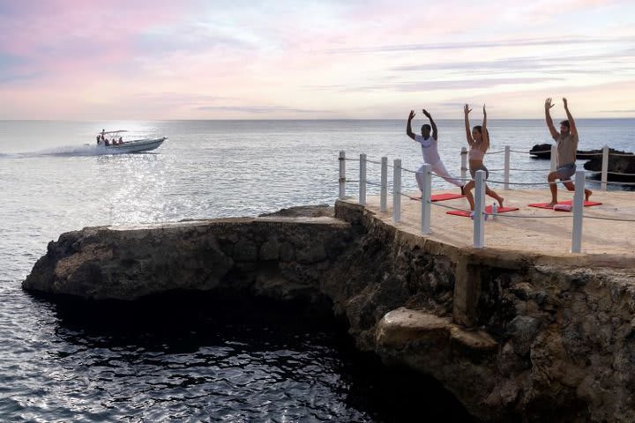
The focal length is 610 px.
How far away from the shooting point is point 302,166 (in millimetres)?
63875

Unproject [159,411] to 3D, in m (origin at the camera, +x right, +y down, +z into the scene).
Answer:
(-2.52, 3.20, 9.73)

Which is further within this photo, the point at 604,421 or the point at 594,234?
the point at 594,234

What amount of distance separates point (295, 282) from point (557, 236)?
6359 mm

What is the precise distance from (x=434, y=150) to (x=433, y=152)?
7cm

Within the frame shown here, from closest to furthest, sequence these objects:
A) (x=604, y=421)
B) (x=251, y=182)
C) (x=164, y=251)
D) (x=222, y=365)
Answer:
(x=604, y=421) → (x=222, y=365) → (x=164, y=251) → (x=251, y=182)

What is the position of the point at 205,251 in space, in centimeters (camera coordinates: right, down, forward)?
(-273, 98, 1496)

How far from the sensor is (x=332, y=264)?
571 inches

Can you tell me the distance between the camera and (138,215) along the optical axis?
107 feet

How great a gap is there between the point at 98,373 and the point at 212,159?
65898mm

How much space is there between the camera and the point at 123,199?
3959 cm

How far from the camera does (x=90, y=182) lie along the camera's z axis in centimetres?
4972

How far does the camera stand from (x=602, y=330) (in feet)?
26.9

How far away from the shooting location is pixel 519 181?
4728 centimetres

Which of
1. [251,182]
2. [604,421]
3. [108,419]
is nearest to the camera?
[604,421]

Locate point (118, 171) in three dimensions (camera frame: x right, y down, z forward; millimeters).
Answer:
(-19913, -4018, 61125)

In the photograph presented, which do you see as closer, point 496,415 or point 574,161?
point 496,415

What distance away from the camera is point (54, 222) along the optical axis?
2869 cm

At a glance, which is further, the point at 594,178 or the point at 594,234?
the point at 594,178

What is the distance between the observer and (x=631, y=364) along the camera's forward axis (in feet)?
25.6

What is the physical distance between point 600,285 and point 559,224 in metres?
3.70

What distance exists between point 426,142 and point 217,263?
5810 millimetres

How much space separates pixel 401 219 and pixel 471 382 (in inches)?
173
